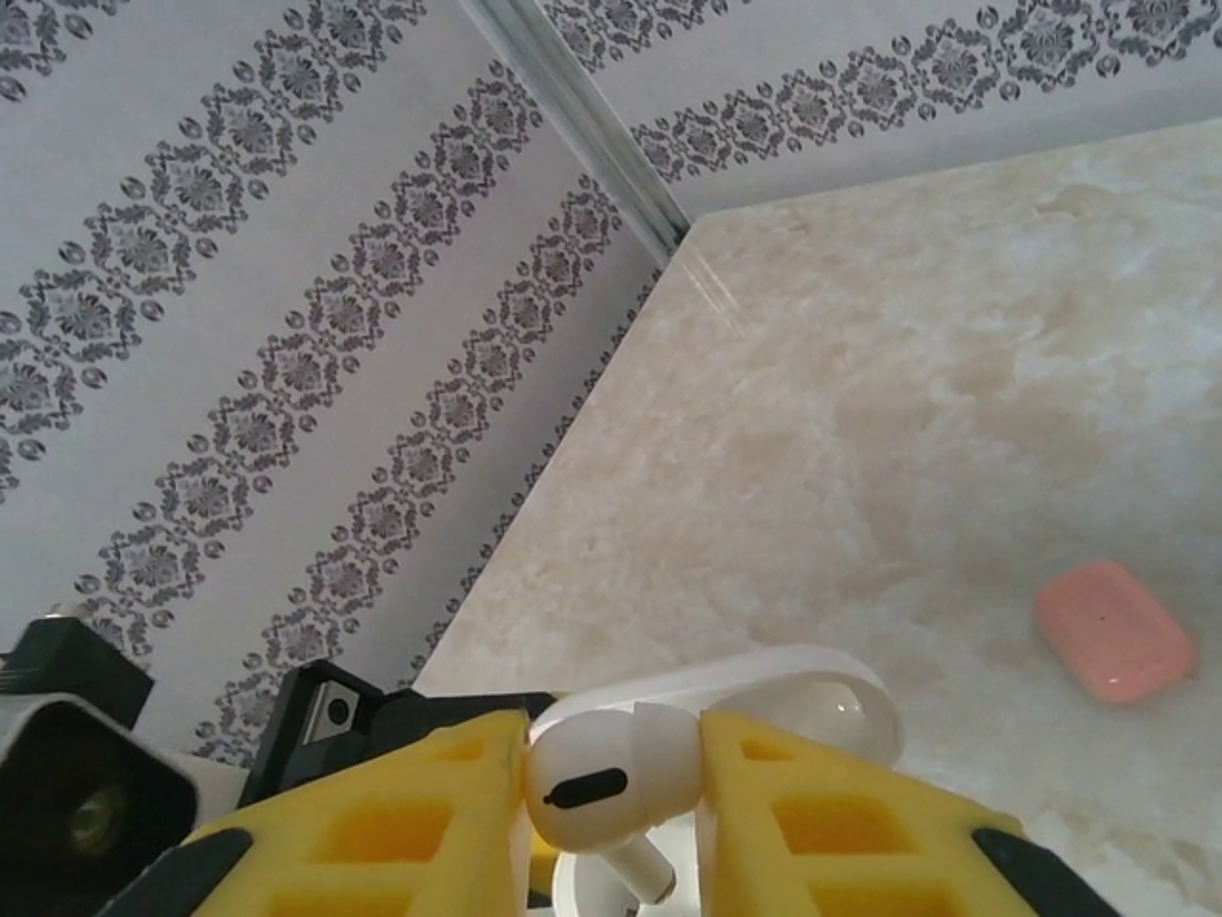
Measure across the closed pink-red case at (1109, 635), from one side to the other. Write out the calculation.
True span ≈ 4.6 cm
Opposite edges: (1070, 668), (1155, 598)
Span in the image = √((1155 - 1070)² + (668 - 598)²) = 110 px
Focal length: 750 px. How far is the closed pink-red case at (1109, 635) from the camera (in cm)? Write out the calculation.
Distance = focal length · true span / span in the image = 750 · 4.6 / 110 = 31.4 cm
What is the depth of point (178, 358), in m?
0.54
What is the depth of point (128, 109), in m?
0.51
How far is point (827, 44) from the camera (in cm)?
56.3
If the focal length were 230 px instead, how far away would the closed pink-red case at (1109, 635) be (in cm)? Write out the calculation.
Distance = focal length · true span / span in the image = 230 · 4.6 / 110 = 9.6 cm
